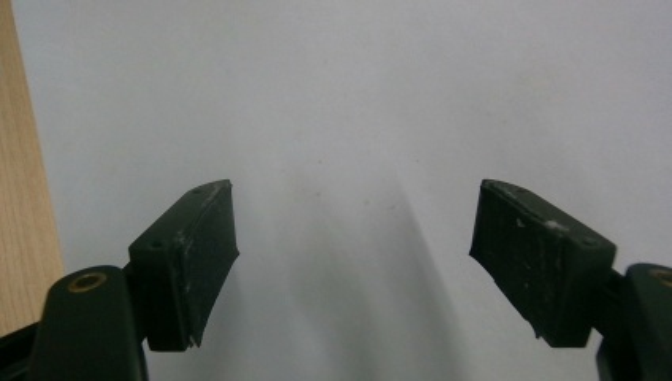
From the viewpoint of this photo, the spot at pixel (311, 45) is 154 millimeters away.
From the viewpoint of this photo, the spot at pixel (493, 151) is 144 millimeters away.
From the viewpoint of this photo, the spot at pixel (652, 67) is 161 millimeters away.
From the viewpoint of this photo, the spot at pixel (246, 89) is 146 millimeters away.
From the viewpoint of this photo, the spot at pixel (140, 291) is 65 millimeters away.
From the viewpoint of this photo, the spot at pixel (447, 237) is 132 millimeters away.
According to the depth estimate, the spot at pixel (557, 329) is 69 millimeters from the camera.
